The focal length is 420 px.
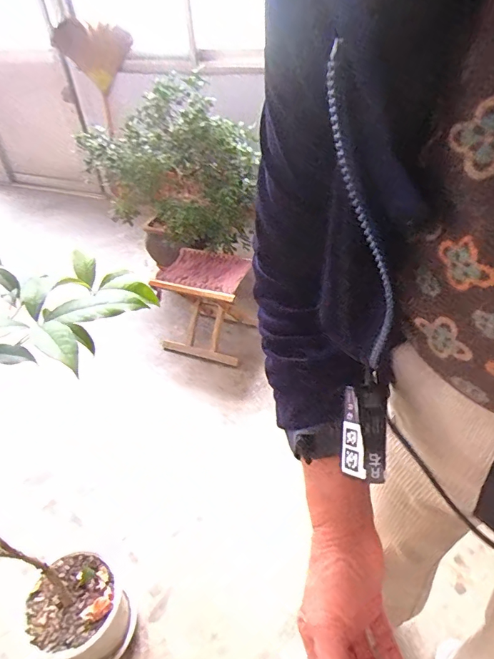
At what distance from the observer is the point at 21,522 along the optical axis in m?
1.05

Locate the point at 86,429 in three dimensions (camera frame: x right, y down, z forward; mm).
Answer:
(-475, 297, 1253)

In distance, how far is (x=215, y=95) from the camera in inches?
59.40

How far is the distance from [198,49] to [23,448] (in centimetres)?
176.4

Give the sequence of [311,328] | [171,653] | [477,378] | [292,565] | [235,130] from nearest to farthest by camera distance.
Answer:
[477,378] → [311,328] → [171,653] → [292,565] → [235,130]

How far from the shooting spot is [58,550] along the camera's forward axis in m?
1.05

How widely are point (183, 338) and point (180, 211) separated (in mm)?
456

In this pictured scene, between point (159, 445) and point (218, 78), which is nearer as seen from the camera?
point (159, 445)

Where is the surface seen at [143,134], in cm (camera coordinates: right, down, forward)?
(-36.1, -68.3, 147.9)

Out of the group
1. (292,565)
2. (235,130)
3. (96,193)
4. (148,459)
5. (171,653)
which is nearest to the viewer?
(171,653)

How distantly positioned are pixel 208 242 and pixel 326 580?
1.29 metres

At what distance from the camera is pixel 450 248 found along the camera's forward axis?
170mm

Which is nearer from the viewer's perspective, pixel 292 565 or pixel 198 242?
pixel 292 565

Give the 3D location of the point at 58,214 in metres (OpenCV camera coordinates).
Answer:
(-1.061, -0.646, 2.385)

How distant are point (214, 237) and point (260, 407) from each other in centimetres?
61.3

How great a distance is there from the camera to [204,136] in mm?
1499

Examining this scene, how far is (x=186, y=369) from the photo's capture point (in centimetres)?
150.7

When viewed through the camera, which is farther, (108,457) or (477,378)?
(108,457)

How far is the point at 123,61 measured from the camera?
2.13 metres

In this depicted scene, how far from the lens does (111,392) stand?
1.38 metres

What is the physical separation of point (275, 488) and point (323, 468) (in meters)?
0.89

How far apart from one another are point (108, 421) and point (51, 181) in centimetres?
188.9

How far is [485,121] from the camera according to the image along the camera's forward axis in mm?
138
